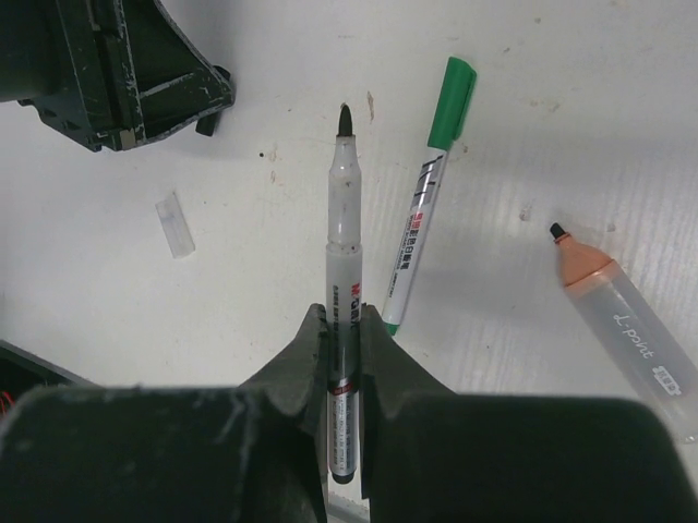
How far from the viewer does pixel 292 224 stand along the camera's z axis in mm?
255

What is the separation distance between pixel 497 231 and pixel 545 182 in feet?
0.10

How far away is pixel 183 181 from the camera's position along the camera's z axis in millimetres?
290

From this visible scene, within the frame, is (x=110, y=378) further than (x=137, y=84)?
Yes

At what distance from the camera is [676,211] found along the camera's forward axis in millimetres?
174

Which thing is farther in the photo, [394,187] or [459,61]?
[394,187]

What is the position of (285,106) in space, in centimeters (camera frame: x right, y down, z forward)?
(-3.8, -9.3, 24.9)

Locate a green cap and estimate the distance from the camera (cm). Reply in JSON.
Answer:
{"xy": [449, 107], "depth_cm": 20.0}

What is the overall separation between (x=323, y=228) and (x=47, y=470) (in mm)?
219

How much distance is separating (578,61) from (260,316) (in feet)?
0.72

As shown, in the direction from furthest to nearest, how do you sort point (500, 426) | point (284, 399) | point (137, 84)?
1. point (137, 84)
2. point (284, 399)
3. point (500, 426)

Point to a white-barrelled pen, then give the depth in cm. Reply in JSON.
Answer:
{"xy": [346, 233], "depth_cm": 10.7}

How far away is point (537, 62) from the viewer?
0.19m

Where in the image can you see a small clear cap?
(176, 226)

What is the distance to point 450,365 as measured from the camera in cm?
22.2

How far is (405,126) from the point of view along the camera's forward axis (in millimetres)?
220

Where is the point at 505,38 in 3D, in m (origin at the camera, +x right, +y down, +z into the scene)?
(0.072, -0.105, 0.195)

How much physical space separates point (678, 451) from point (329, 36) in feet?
0.86

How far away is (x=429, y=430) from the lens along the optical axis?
0.03 metres

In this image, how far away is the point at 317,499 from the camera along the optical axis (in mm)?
72
